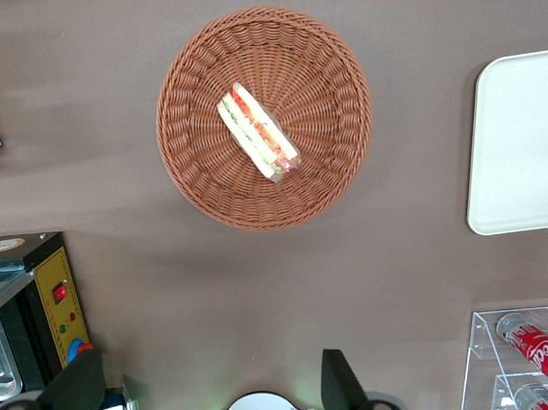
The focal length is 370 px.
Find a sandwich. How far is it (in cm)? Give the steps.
Pixel: (260, 132)
Edges: (240, 145), (273, 119)
Apparent size = sqrt((273 - 240)**2 + (145 - 119)**2) = 42 px
Physical size ~ 5.3 cm
Depth = focal length * physical size / apparent size = 370 * 5.3 / 42 = 46.7 cm
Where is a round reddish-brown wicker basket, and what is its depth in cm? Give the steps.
Pixel: (191, 182)
Edges: (156, 118), (371, 118)
Apparent size = 371 - 156 = 215 px
Physical size ~ 29.0 cm
Depth = focal length * physical size / apparent size = 370 * 29.0 / 215 = 49.9 cm
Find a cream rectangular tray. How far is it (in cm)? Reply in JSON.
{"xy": [510, 144], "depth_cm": 56.1}
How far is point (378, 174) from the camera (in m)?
0.580
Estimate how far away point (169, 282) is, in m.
0.651
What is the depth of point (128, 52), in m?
0.526
